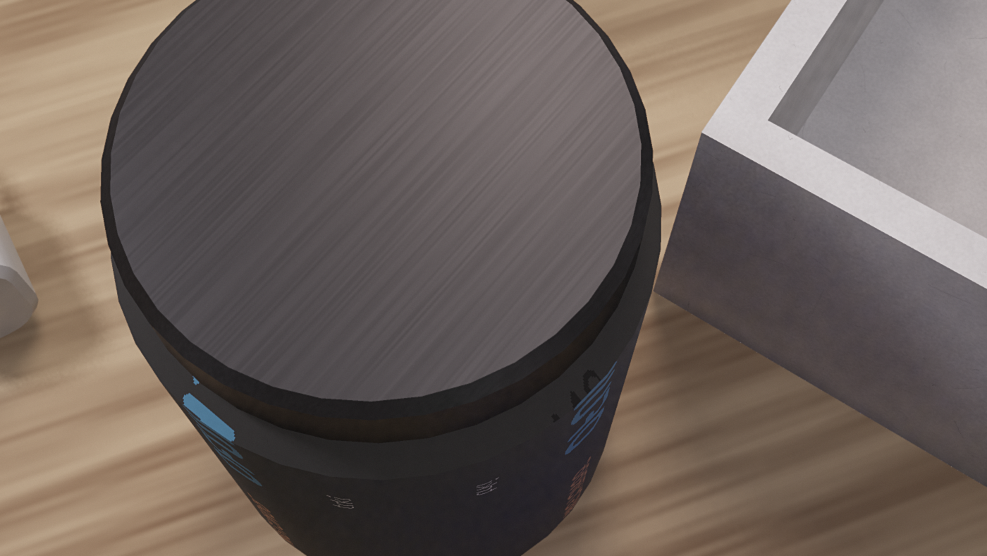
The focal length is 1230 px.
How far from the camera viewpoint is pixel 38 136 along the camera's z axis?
1.032 ft

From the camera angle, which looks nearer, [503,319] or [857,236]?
[503,319]

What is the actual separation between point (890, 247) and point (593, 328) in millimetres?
77

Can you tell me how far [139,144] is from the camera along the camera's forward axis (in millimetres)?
180

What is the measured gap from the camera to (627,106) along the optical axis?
18.3cm

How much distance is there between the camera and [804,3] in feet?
0.79

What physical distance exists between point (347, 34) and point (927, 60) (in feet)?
0.63

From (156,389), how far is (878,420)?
168 millimetres

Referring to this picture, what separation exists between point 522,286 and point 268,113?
4.7 centimetres

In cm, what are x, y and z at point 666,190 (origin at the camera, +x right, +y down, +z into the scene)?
(4.3, -2.2, 30.8)

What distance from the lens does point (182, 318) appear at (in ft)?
0.56

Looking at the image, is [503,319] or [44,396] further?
[44,396]

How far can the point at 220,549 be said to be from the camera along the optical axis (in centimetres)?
27.2

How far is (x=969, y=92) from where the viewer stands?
1.039 ft

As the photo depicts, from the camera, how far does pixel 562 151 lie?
180 millimetres

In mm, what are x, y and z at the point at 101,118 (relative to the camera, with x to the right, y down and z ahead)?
(-101, -41, 317)

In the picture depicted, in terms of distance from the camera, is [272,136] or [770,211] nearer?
[272,136]

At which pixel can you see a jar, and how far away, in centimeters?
[388,258], 17.3 centimeters
